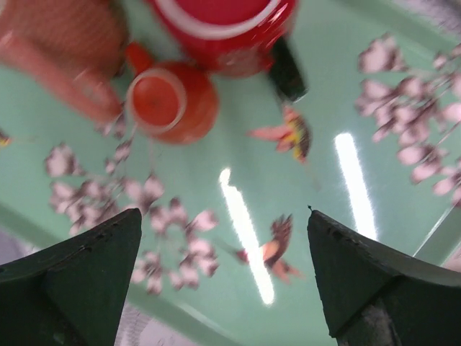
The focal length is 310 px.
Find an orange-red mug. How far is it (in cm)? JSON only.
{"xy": [171, 96], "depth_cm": 19.1}
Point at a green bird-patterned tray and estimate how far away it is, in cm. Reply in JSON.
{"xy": [396, 151], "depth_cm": 23.7}
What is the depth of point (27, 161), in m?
0.27
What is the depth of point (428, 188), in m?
0.24
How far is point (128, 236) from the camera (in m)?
0.13
